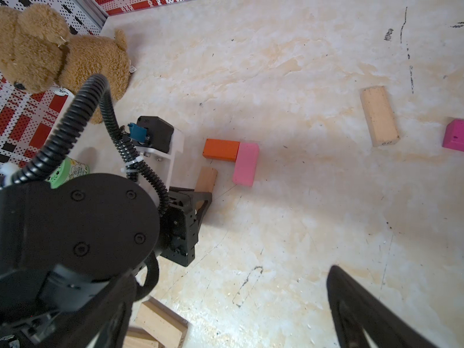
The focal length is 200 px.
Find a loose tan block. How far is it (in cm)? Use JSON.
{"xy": [379, 119], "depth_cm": 24.9}
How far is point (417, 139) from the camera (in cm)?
24.1
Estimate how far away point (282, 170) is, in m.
0.287
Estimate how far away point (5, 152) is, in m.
0.510
